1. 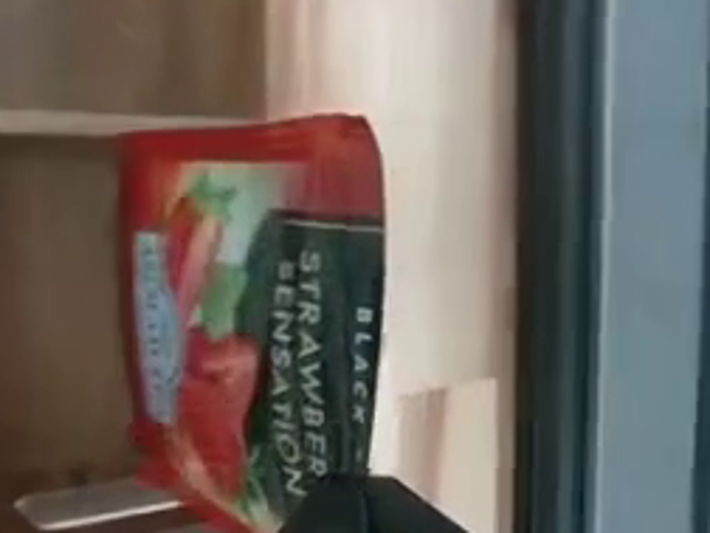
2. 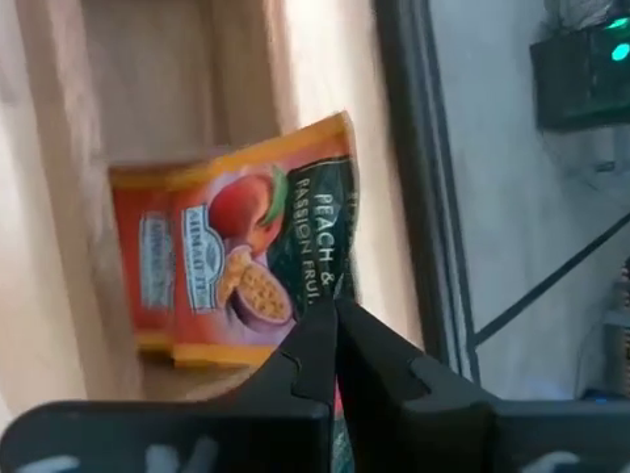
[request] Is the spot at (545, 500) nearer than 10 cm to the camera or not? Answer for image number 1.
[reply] No
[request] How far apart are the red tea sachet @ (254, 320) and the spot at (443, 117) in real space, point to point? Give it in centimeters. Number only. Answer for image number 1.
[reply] 18.0
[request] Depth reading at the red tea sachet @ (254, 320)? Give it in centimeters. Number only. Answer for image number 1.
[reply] 12.0
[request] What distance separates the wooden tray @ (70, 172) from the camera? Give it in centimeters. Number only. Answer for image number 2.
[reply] 11.7
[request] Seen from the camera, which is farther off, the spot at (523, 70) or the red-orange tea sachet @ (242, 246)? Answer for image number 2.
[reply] spot at (523, 70)
